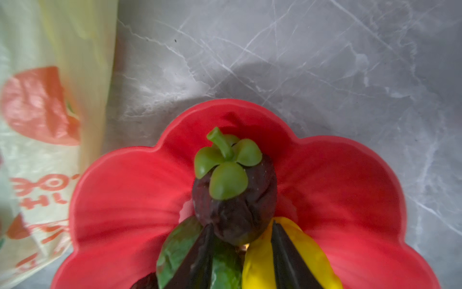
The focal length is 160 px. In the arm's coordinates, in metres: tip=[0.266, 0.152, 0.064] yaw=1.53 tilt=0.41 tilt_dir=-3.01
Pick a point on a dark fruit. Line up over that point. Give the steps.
Dark fruit: pixel (234, 207)
Where the gripper would land: (238, 233)
Offset right in the picture ≈ -0.001 m
Offset up in the picture ≈ 0.019 m
Picture right, in the arm's axes = (cos(yaw), sin(yaw)) = (cos(1.53), sin(1.53)) = (0.041, 0.999)
Picture up, in the arm's axes = (-sin(yaw), cos(yaw)) = (-0.999, 0.041)
Move = offset right * picture right + offset up * picture up = -0.001 * (0.041, 0.999) + 0.019 * (-0.999, 0.041) = (-0.019, 0.000) m
Goal = tip + move = (0.266, 0.152) + (-0.019, 0.000) = (0.247, 0.152) m
Length of the move = sqrt((-0.019)^2 + 0.000^2) = 0.019 m
Lined up before moving (within 0.02 m)? 0.019 < 0.02, so yes
